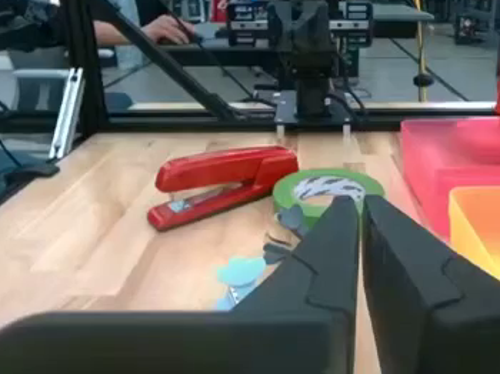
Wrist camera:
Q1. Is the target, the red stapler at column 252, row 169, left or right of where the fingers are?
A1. left

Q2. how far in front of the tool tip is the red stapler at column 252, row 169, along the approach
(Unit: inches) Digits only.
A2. 15.0

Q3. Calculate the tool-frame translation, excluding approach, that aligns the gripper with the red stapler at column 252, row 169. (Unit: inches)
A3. left 3.3, down 6.4

